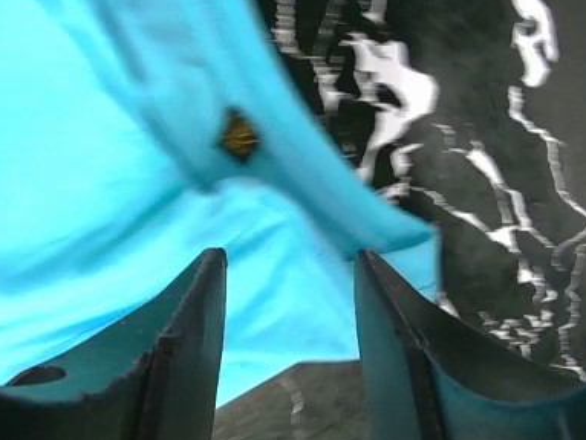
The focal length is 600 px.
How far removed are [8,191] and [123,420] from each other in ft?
0.649

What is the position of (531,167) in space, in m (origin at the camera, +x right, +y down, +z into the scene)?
(0.092, -0.021, 0.230)

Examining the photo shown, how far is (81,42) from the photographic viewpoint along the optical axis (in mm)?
213

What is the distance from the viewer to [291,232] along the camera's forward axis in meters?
0.234

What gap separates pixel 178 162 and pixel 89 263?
56 millimetres

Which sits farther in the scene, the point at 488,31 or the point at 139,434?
the point at 488,31

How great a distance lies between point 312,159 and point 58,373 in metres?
0.160

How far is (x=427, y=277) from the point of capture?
0.238m

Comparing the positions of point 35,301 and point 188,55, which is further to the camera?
point 35,301

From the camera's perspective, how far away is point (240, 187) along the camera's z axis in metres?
0.227

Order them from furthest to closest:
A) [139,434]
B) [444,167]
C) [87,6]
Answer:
[444,167] → [87,6] → [139,434]

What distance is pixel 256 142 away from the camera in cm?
22.6

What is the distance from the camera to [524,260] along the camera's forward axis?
0.800 feet

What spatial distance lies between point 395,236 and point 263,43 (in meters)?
0.089

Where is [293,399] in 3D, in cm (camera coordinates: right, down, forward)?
(0.0, 8.0, 27.2)

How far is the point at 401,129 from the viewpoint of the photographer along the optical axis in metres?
0.228

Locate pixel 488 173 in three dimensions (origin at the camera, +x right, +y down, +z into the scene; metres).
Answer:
(0.076, -0.018, 0.232)

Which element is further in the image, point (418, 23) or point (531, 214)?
point (531, 214)

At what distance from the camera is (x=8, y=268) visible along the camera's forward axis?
9.71 inches

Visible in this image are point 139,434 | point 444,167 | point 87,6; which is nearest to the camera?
point 139,434

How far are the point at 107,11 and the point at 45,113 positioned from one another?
0.047 metres

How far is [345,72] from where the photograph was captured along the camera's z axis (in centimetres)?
22.2

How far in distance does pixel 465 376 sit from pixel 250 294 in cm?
17.6
